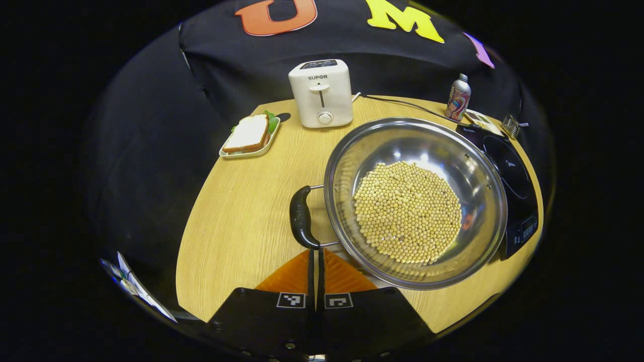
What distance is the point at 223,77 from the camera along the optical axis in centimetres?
38.6

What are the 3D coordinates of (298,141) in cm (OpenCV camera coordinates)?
(-5.0, -10.5, 33.8)

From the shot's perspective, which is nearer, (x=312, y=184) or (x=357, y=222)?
(x=357, y=222)

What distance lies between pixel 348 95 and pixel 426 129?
6.80 inches

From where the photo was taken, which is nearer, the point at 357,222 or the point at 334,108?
the point at 357,222

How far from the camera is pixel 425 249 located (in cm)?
16.3

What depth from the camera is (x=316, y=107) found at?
296 mm

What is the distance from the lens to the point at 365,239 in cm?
19.0

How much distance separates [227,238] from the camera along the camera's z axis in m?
0.218

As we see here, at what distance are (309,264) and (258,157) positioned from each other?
0.922 ft

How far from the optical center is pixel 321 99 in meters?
0.279

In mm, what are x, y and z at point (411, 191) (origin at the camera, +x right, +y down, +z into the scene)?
(138, 15, 218)

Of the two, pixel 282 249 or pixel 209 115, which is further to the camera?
pixel 209 115

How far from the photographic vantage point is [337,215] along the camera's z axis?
0.499 ft

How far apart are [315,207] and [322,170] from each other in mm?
79

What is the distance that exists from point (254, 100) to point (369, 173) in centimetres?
54.5

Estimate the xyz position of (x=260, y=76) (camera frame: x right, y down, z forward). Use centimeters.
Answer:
(-21.1, -42.1, 41.3)

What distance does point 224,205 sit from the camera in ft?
0.847

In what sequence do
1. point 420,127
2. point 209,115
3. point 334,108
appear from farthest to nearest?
1. point 209,115
2. point 334,108
3. point 420,127

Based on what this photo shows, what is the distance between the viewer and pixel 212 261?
0.629ft

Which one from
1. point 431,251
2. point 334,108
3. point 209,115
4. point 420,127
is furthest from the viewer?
point 209,115

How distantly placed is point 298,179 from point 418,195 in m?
0.199

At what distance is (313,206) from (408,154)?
0.187 m
